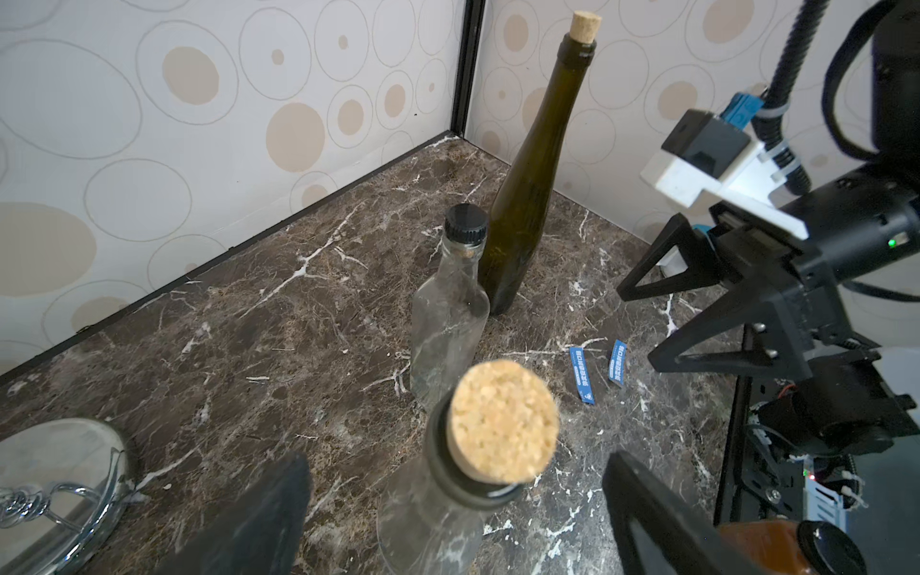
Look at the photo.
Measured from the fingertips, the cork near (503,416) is 4 cm away.
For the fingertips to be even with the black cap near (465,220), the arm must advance 14 cm.
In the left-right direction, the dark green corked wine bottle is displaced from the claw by 7 cm right.
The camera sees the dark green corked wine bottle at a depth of 35 cm.
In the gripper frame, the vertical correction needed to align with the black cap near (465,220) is 3 cm up.
